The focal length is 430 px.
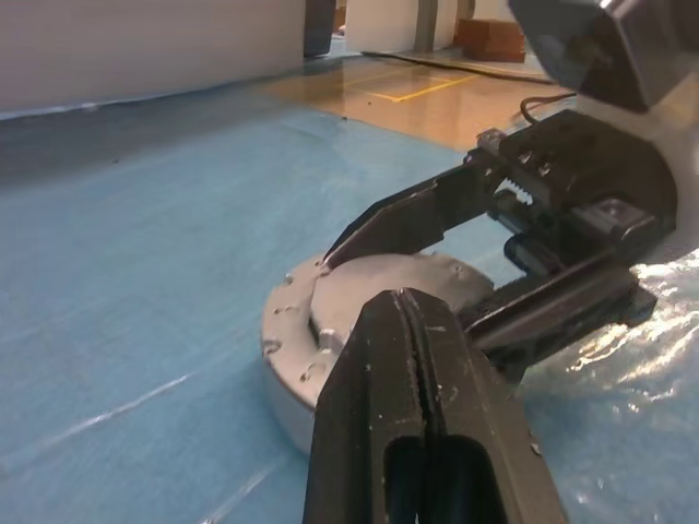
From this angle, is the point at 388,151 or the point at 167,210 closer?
the point at 167,210

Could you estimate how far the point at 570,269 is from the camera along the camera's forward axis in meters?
0.123

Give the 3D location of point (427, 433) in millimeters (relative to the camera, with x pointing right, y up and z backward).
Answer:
(11, -24, -61)

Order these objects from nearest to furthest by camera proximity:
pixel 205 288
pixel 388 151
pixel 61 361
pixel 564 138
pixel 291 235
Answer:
pixel 564 138, pixel 61 361, pixel 205 288, pixel 291 235, pixel 388 151

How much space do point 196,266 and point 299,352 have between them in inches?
5.10

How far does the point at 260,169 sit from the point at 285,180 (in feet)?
0.110

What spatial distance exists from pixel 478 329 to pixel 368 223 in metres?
0.066

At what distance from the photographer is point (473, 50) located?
2.826ft

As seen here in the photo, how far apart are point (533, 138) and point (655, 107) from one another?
3.5 cm

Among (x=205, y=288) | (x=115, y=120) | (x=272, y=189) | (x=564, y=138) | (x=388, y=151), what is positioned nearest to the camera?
(x=564, y=138)

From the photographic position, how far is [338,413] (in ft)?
0.207

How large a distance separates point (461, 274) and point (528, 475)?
112mm

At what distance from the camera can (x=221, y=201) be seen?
31.3cm

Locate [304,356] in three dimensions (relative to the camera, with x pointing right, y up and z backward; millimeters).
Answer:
(-16, -30, -140)

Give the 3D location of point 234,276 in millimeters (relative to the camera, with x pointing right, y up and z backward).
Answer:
(-66, -6, -238)

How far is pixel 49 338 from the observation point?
0.196 m

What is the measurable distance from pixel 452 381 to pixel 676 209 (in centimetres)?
11.4

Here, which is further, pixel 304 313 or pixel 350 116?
pixel 350 116

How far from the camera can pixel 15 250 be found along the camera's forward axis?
0.257 m

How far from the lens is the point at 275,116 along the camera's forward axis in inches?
19.32

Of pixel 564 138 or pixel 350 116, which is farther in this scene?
pixel 350 116

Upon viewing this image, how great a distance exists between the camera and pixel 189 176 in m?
0.351

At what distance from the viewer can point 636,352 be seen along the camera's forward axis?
0.193 metres
